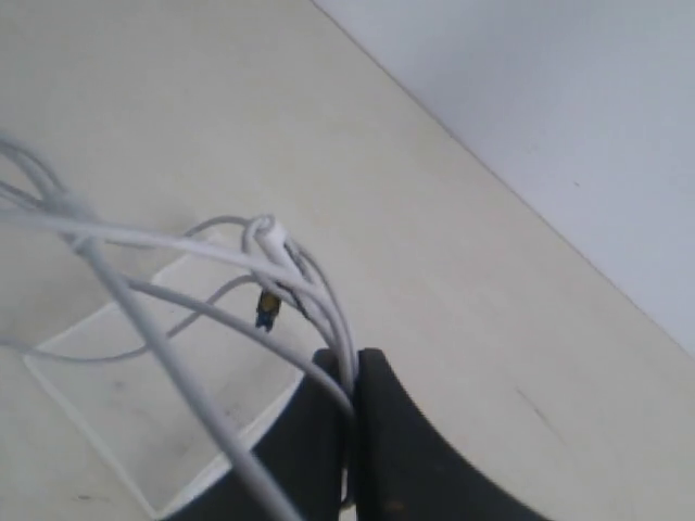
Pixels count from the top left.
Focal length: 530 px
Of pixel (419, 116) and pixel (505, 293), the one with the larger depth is pixel (419, 116).
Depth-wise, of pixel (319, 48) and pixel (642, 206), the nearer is pixel (642, 206).
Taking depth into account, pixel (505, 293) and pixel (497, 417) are 3.5 inches apart.
